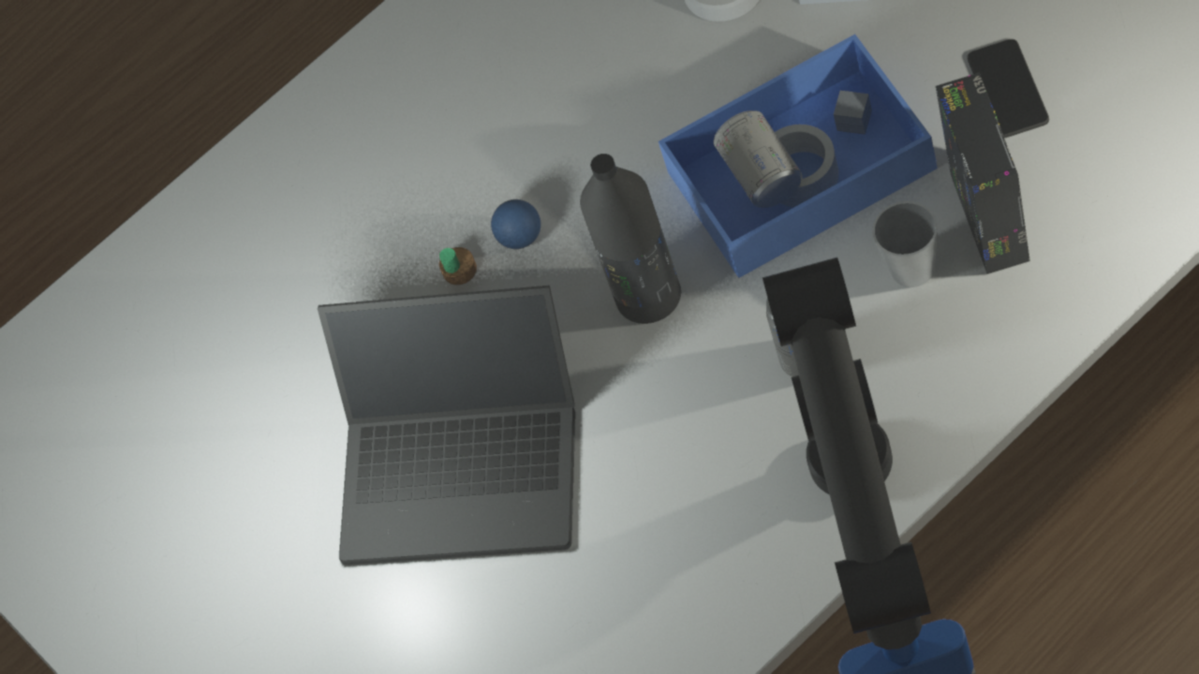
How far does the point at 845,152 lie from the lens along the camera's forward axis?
3.943m

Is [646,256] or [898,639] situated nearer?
[898,639]

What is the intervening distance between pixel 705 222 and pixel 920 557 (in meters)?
0.884

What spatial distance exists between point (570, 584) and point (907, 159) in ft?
2.323

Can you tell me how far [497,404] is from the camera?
382.4 centimetres

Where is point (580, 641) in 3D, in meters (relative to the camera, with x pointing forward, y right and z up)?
(3.656, -0.024, -0.374)

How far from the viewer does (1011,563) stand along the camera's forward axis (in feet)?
14.803

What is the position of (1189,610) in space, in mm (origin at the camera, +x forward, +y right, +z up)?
(4416, 874, -406)

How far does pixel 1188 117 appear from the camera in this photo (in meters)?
3.869

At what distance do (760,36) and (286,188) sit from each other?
0.683 meters

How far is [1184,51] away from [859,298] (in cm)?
55.3

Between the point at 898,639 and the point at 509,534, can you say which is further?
the point at 509,534

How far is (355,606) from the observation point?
3743mm

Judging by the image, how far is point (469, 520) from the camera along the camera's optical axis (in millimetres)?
3760

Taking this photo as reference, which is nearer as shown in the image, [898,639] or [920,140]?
[898,639]

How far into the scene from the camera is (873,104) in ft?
13.034

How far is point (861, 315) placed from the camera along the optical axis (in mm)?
3814
